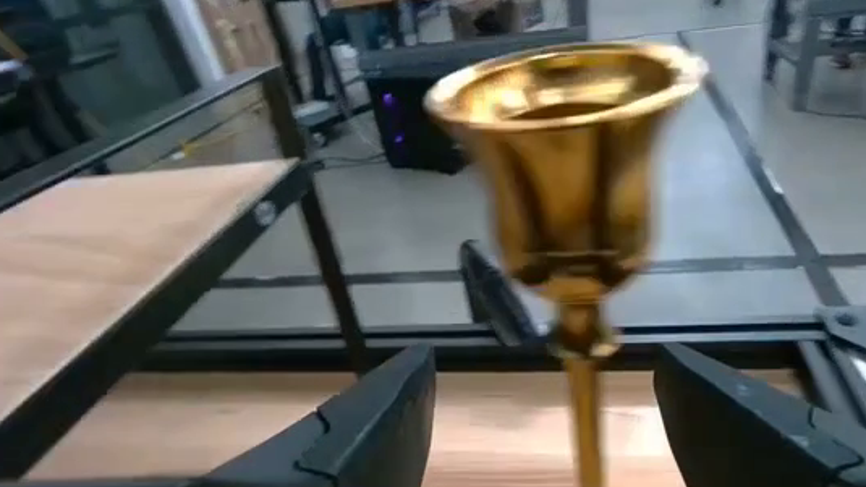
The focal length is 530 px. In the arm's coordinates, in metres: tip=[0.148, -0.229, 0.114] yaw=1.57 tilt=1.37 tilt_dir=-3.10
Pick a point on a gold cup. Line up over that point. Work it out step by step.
Gold cup: pixel (572, 233)
Spot straight below the gripper: (557, 362)
Offset right in the picture ≈ 0.005 m
Offset up in the picture ≈ -0.026 m, ignoring height (the point only appears above the landing spot because of the viewpoint)
Picture right, in the arm's axes = (cos(yaw), sin(yaw)) = (cos(1.57), sin(1.57)) = (0.001, 1.000)
Picture up, in the arm's axes = (-sin(yaw), cos(yaw)) = (-1.000, 0.001)
Move = offset right × picture right + offset up × picture up = 0.005 × (0.001, 1.000) + (-0.026) × (-1.000, 0.001) = (0.026, 0.005) m
Target = tip + move = (0.148, -0.229) + (0.026, 0.005) = (0.174, -0.224) m
Distance to move = √(0.026² + 0.005²) = 0.026 m
Lined up before moving (within 0.02 m)? 0.026 ≥ 0.02, so no
